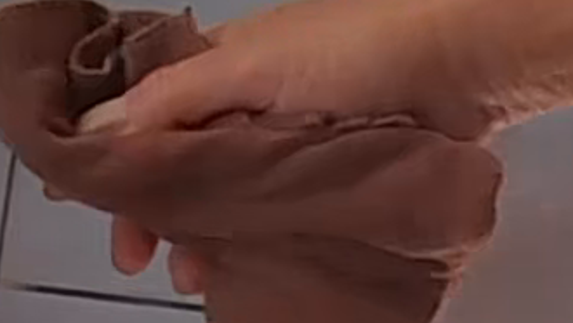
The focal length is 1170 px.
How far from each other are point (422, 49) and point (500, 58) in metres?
0.023

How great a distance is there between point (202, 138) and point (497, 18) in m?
0.092

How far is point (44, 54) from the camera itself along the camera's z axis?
1.140 ft

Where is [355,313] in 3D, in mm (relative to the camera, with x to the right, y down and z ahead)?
(21, 47, 359)

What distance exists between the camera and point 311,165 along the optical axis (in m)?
0.340

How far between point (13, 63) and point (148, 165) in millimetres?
50

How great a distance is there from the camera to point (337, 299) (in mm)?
358

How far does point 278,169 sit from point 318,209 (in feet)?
0.054

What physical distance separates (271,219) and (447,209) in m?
0.051

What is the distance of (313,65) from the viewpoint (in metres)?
0.343

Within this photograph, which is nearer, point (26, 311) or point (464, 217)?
point (464, 217)

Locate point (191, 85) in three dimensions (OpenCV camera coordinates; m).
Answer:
(-0.028, -0.022, 0.348)

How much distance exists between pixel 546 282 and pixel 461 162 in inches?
7.82

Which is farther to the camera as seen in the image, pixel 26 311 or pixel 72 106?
pixel 26 311

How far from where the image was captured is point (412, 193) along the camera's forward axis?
34.1 cm

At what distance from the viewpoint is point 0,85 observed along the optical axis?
34.0 centimetres

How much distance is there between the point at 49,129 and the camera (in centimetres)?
34.3

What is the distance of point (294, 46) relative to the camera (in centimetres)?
34.3

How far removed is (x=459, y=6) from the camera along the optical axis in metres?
0.344

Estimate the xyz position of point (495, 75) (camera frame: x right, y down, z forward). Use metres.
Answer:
(0.061, -0.025, 0.352)

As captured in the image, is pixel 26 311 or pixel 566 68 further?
pixel 26 311
